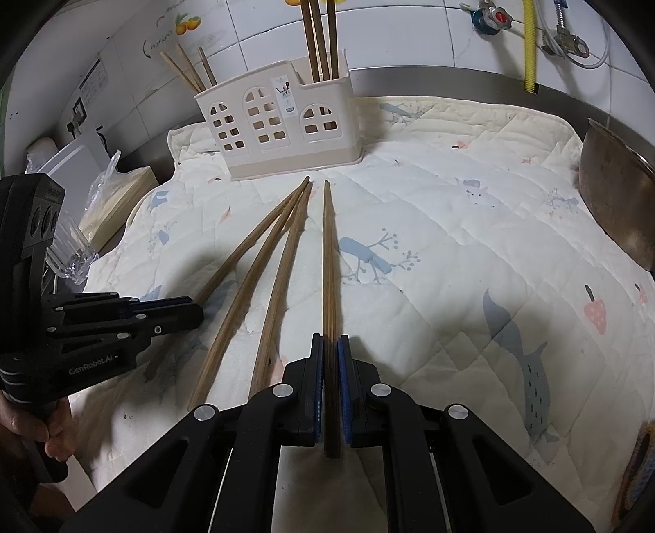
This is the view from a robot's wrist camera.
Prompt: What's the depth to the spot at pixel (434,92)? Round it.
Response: 10 inches

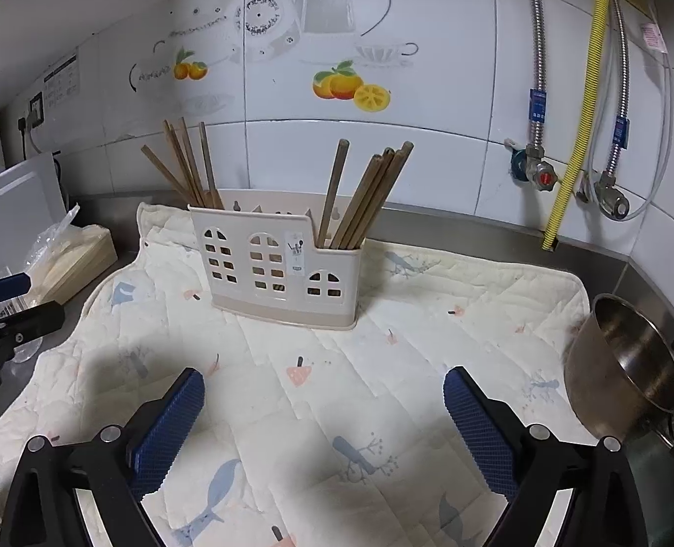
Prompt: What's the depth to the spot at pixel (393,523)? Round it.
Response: 7 inches

